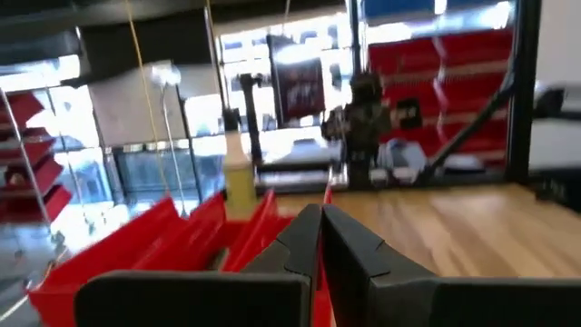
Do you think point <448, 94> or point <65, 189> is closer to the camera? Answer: Point <448, 94>.
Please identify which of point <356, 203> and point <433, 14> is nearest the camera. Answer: Point <356, 203>.
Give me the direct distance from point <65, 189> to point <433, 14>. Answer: About 4.19 m.
